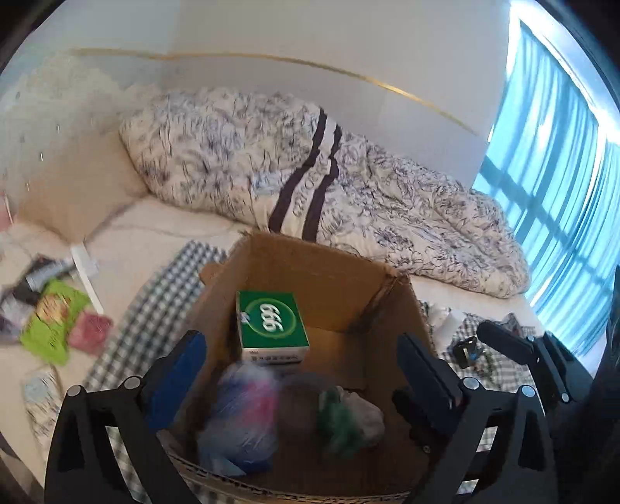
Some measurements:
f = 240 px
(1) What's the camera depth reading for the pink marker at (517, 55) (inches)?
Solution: No pink marker visible
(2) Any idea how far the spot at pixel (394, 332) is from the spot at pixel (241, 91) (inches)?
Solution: ~37.4 inches
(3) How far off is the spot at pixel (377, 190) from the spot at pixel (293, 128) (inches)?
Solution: ~14.5 inches
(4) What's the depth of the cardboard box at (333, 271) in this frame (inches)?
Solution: ~12.4 inches
